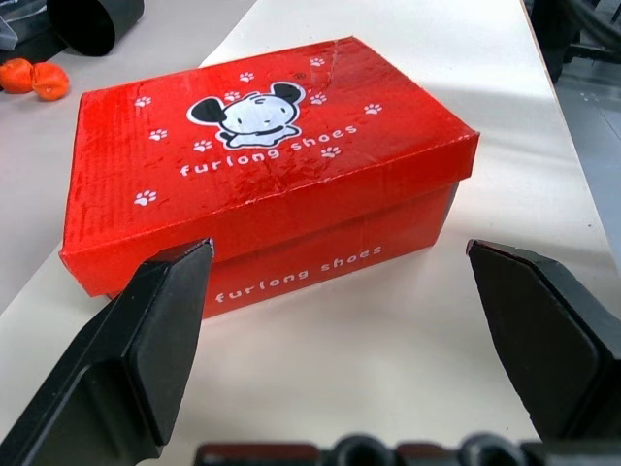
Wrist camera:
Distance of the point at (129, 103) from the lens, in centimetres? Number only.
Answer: 22.1
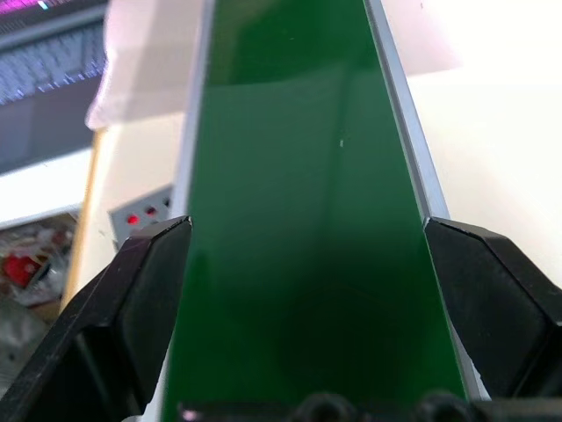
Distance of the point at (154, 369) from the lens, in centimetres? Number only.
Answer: 7.3
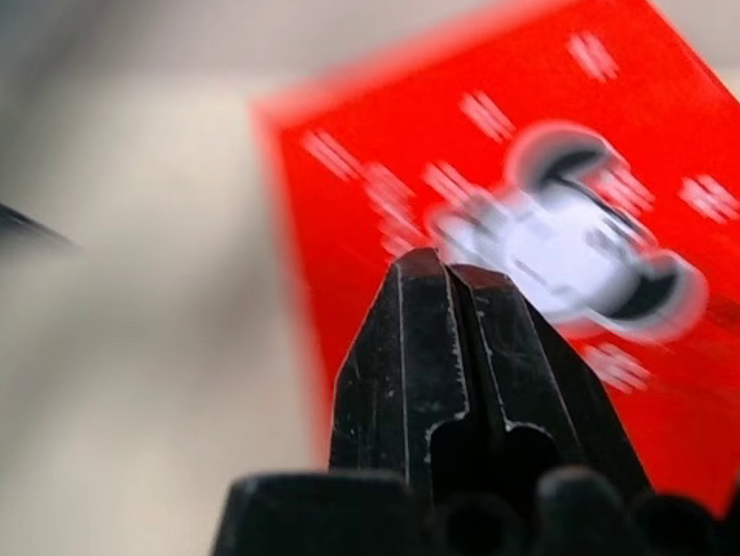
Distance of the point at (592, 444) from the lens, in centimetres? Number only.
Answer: 6.2
